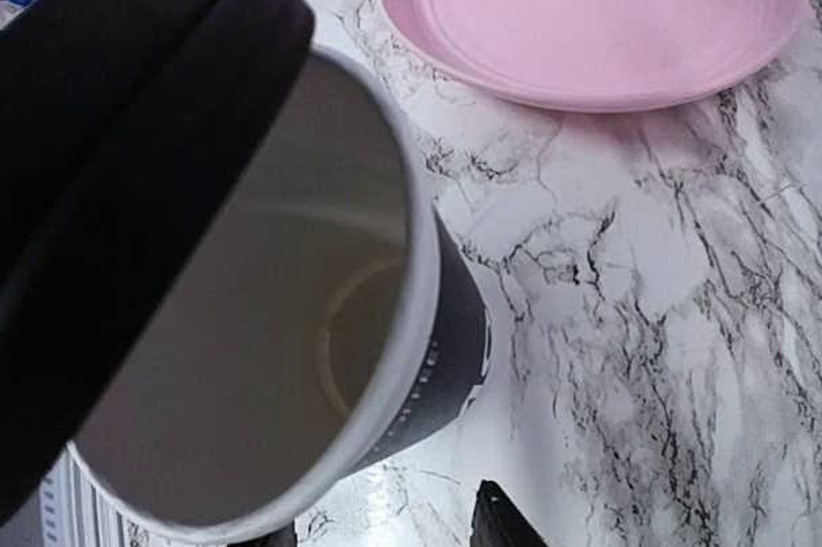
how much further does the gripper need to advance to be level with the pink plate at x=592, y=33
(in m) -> 0.126m
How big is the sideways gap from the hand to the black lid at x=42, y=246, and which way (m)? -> 0.030m left
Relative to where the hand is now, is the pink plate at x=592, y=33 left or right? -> Right
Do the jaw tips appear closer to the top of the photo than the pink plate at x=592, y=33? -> No
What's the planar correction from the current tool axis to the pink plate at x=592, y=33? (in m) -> 0.088m right, then 0.106m up
